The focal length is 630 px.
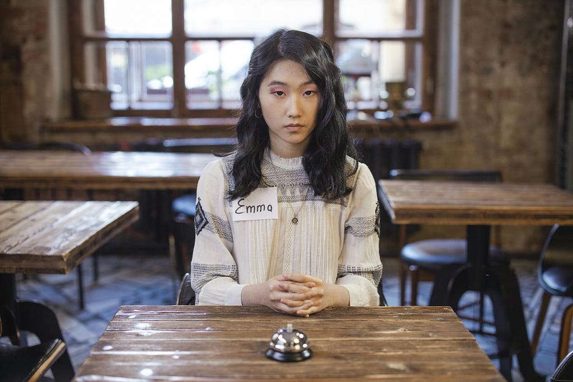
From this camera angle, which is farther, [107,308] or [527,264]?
[527,264]

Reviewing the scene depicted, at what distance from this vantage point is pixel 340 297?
1434mm

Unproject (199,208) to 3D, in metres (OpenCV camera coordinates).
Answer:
(-0.22, 0.04, 1.58)

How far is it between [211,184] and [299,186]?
0.73 ft

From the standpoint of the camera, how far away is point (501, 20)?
439 centimetres

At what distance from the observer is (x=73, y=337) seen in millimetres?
3053

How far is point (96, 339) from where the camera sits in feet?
9.82

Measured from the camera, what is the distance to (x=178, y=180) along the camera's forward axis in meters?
2.94

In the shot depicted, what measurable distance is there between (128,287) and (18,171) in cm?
112

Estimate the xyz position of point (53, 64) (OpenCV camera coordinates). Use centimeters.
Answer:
(-167, -91, 450)

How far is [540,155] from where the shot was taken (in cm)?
450

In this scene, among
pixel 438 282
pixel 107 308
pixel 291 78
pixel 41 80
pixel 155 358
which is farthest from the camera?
pixel 41 80

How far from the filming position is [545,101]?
4.45m

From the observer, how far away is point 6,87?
4.38 metres

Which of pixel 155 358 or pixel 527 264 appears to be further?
pixel 527 264

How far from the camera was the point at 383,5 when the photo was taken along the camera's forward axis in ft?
15.6

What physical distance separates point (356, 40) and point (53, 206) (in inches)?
120

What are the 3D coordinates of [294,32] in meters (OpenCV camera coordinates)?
(0.02, -0.39, 1.55)

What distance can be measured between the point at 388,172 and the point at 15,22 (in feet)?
9.31

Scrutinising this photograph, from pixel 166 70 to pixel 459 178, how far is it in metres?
2.57

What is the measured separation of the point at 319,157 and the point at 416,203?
819 mm

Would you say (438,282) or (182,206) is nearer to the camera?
(438,282)

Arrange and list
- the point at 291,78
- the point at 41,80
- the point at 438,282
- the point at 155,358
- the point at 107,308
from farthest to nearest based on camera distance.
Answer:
the point at 41,80
the point at 107,308
the point at 438,282
the point at 291,78
the point at 155,358
